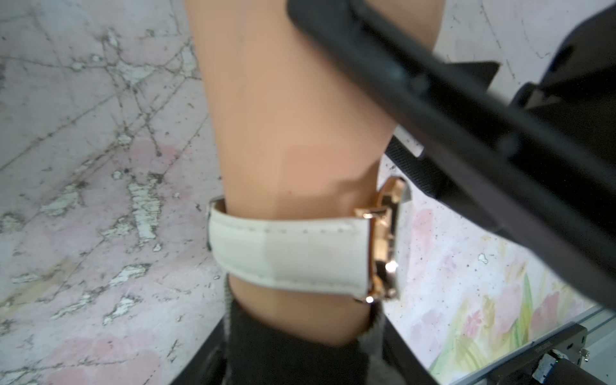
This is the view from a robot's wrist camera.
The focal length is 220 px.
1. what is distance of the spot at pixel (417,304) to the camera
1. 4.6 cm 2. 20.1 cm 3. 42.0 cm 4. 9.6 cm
2. 20.1 cm
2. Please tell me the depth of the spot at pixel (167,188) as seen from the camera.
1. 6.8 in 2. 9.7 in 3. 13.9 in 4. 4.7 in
4. 4.7 in
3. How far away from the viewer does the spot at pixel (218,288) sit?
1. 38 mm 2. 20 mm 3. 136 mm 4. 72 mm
3. 136 mm
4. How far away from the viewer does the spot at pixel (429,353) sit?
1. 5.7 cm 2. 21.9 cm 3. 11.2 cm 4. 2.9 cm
2. 21.9 cm
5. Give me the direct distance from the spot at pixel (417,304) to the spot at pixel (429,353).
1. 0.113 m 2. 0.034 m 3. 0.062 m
3. 0.062 m
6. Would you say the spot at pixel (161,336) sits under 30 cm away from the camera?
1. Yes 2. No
1. Yes
